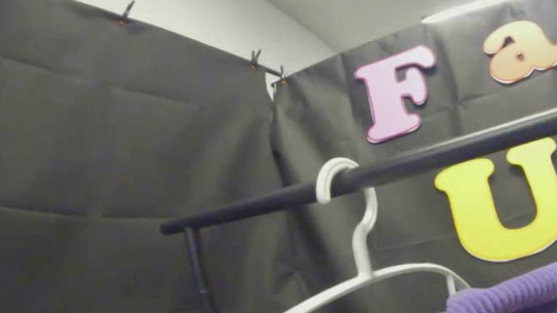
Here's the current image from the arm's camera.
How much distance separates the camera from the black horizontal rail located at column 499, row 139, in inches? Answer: 6.4 in.
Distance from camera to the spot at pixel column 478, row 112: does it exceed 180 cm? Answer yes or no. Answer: No.
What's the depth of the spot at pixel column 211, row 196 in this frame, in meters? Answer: That's 1.034 m.
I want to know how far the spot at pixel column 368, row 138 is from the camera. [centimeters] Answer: 104.3 cm or so.
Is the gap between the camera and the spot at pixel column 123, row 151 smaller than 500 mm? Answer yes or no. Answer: No.
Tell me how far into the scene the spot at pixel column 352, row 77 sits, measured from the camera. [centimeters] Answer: 118.0 cm.
